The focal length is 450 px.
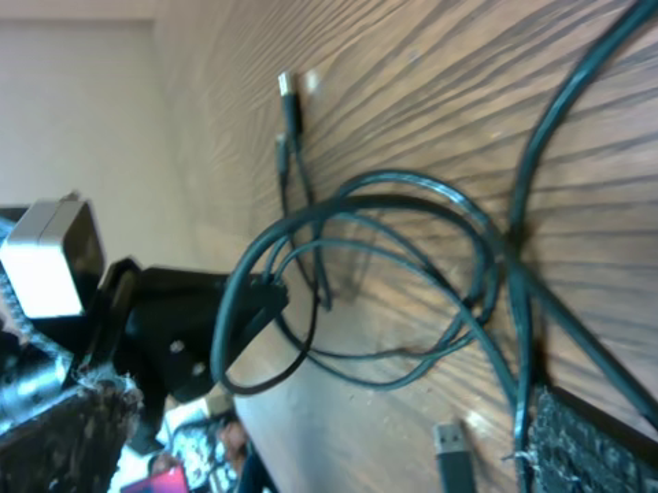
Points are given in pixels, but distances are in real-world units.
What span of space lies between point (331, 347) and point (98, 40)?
28.82 inches

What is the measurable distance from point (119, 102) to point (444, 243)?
2.602 feet

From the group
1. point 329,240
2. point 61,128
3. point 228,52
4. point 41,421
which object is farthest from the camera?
point 61,128

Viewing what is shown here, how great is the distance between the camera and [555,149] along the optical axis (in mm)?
128

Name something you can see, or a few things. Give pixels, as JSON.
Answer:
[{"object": "cable", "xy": [521, 296]}]

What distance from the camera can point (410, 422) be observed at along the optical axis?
9.63 inches

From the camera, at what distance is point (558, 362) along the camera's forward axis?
0.14m

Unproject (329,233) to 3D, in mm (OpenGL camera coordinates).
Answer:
(1, 8, -289)

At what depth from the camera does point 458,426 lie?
8.03 inches

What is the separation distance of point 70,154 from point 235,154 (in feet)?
1.53

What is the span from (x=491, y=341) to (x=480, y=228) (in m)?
0.04

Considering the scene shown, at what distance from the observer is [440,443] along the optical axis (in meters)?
0.21

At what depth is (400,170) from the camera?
202 millimetres

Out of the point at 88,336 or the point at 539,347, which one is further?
the point at 88,336

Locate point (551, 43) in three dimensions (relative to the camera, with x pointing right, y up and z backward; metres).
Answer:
(0.062, 0.057, -0.122)

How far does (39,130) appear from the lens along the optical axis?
749 millimetres

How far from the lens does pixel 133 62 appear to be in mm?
800

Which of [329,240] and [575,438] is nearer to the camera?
[575,438]
